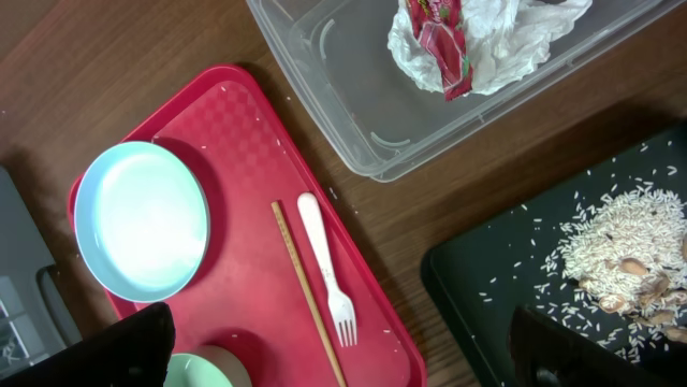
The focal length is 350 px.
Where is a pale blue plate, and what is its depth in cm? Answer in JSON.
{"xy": [142, 225], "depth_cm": 41.6}
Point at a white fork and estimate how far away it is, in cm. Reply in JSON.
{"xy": [339, 302], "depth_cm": 35.6}
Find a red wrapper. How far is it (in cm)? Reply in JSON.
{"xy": [442, 32], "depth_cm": 29.3}
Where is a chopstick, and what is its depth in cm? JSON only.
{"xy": [275, 204], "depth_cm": 37.3}
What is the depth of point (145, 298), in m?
0.403
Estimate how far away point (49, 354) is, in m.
0.405
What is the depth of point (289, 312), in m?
0.377
